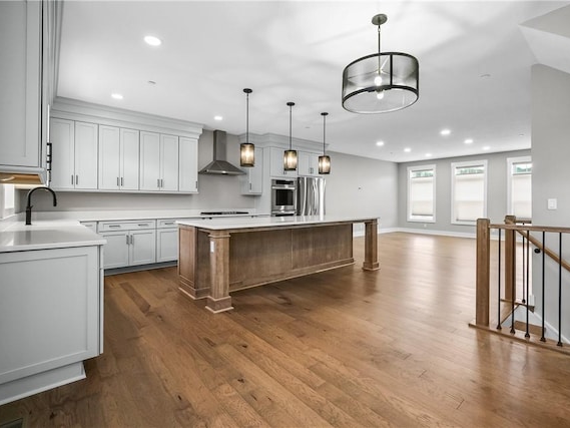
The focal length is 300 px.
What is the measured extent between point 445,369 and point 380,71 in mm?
2098

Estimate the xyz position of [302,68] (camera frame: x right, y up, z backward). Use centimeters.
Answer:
(20, 167, -345)

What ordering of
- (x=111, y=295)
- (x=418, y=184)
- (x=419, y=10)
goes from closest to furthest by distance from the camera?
(x=419, y=10) < (x=111, y=295) < (x=418, y=184)

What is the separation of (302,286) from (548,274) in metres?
2.79

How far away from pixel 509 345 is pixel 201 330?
2536 mm

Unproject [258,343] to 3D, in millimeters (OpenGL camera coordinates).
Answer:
(-206, -1036, -2409)

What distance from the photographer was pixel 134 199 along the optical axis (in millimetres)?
5524

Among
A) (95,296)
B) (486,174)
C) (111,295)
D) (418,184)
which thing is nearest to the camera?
(95,296)

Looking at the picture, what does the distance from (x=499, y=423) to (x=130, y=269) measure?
16.3 ft

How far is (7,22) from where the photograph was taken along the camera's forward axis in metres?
1.71

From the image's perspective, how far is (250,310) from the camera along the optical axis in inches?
124

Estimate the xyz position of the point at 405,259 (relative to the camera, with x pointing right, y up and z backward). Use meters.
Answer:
(2.38, -0.89, -5.86)

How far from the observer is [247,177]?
22.2 feet

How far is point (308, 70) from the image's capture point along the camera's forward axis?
350cm

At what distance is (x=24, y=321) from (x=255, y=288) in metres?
2.51

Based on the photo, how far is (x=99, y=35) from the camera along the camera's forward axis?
2821 mm

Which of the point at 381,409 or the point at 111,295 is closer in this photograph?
the point at 381,409

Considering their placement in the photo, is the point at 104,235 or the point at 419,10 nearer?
the point at 419,10

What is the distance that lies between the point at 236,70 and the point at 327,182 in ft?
18.5

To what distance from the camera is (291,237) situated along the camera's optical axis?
4.25m

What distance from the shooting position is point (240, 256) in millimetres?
3746

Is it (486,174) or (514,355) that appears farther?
(486,174)

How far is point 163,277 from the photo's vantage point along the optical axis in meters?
4.54
